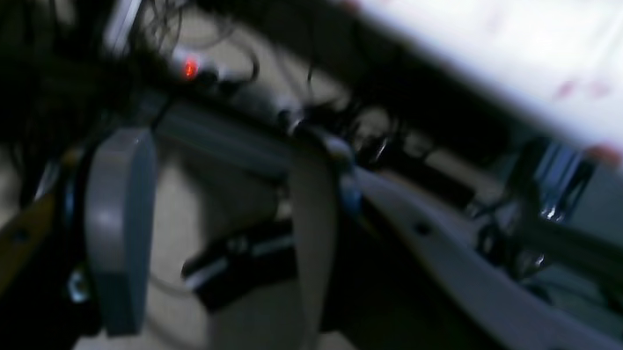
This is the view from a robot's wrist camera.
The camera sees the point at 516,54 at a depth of 0.201m.
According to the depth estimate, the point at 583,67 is 0.207m from the camera.
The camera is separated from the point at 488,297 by 0.070m.
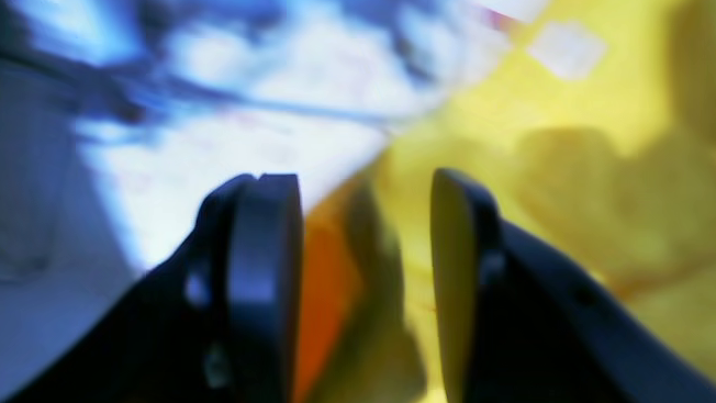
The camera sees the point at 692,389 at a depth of 0.060m.
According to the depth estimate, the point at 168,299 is 0.079m from the camera.
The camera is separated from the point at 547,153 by 0.215m.
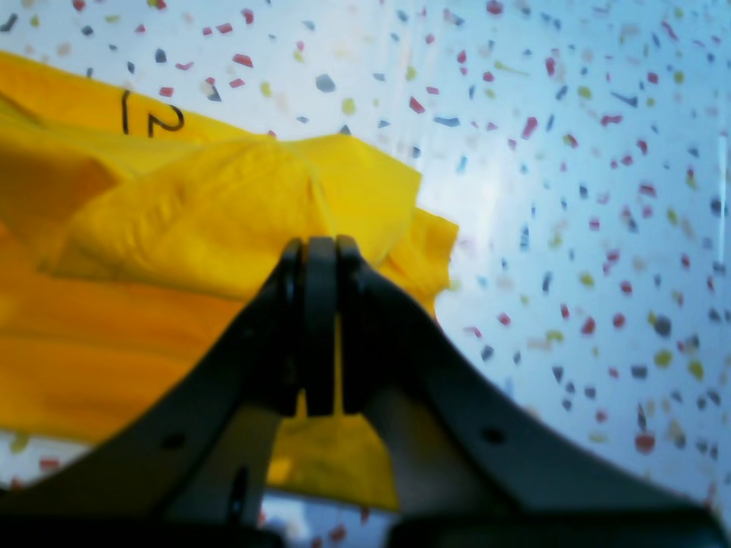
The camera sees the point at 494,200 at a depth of 0.311m.
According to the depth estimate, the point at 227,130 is 0.269m from the camera.
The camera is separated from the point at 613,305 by 0.317m.
